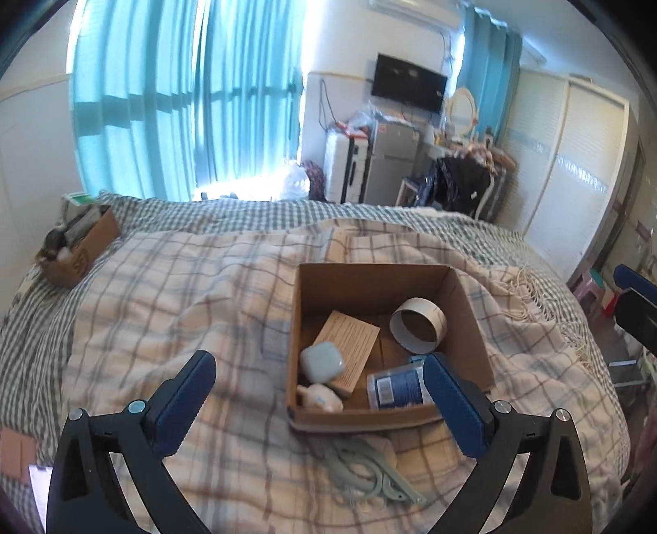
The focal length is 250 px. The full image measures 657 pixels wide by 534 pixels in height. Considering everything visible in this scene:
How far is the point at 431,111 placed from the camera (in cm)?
183.7

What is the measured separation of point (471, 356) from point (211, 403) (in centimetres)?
31.0

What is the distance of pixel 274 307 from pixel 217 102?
2229 millimetres

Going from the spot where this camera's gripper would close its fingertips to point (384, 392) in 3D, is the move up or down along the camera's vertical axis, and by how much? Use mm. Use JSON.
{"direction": "down", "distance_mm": 87}

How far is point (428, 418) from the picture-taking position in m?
0.23

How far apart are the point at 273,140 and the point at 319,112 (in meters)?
0.50

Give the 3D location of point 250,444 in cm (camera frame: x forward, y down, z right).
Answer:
(22.7, 17.7, -7.5)

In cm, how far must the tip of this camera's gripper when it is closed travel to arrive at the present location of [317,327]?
24.6

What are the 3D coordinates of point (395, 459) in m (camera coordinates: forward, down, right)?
(0.236, 0.211, 0.091)

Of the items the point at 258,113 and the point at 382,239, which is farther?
the point at 258,113

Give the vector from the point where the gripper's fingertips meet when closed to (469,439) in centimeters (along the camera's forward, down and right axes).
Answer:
(-7.2, 1.6, 4.9)

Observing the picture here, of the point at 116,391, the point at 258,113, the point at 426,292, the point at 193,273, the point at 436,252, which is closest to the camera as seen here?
the point at 116,391

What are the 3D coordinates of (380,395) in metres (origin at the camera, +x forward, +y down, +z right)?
(0.252, 0.125, 0.067)

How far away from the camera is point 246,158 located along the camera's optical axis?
211.4 cm

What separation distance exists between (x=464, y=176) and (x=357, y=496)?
1.55 metres

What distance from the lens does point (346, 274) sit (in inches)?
12.98

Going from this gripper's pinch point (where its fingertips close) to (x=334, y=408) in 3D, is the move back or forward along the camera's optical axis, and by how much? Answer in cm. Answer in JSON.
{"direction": "forward", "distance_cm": 11.4}

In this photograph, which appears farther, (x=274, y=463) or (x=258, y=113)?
(x=258, y=113)

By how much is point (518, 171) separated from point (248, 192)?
9.218 ft

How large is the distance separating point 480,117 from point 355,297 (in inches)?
110.86

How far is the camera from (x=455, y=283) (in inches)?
12.24

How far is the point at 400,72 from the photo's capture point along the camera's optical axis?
1.56m

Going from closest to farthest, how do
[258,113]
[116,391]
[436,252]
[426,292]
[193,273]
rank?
[116,391]
[426,292]
[193,273]
[436,252]
[258,113]

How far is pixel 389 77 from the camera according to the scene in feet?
5.22

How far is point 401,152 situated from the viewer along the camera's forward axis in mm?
1813

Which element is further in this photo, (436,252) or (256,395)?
(436,252)

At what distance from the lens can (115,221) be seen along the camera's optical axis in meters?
0.47
